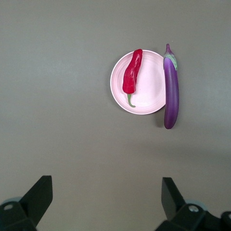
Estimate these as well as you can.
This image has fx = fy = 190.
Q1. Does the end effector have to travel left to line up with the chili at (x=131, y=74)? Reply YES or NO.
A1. NO.

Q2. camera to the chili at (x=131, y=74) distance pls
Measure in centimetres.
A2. 56.2 cm.

